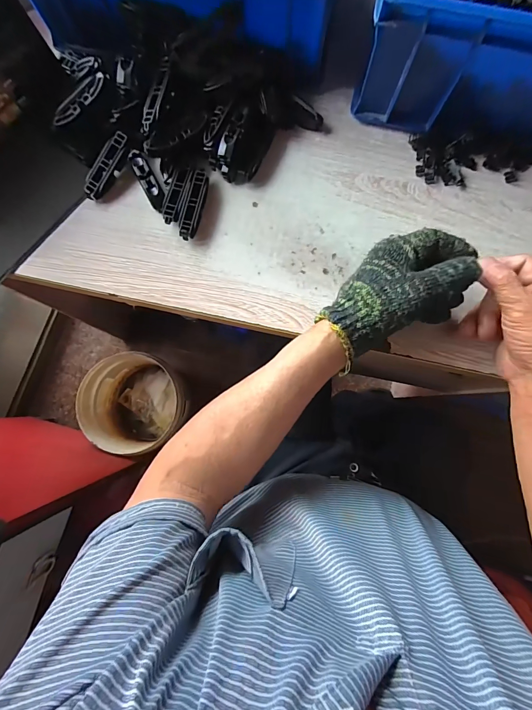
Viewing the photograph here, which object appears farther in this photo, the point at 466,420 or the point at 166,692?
the point at 466,420

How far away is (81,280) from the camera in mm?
370

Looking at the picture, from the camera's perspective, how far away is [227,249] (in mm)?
379

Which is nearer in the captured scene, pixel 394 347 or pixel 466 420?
pixel 394 347

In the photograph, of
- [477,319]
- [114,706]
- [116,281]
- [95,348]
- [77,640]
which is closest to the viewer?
[114,706]

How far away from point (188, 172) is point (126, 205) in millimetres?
82

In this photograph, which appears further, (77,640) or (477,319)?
(477,319)

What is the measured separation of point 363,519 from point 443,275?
23.7cm

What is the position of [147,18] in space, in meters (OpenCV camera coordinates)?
(-0.120, -0.340, 0.337)

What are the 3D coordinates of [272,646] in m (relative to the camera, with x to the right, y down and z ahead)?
(0.004, 0.171, 0.196)

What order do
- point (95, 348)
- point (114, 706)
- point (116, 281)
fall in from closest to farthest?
point (114, 706)
point (116, 281)
point (95, 348)

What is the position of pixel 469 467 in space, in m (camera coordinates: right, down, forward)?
(0.404, 0.223, 0.663)

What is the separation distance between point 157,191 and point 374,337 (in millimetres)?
279

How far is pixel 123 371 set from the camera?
101.7 cm

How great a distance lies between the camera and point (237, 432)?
0.309 metres

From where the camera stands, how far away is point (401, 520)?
1.084 feet

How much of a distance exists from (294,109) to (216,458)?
0.390 metres

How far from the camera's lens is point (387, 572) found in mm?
264

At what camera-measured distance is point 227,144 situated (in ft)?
1.188

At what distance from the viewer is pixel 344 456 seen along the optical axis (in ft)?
1.500

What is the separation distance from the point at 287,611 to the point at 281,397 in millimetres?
157

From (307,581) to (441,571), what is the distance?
0.358ft

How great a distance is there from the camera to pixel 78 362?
1.126 metres
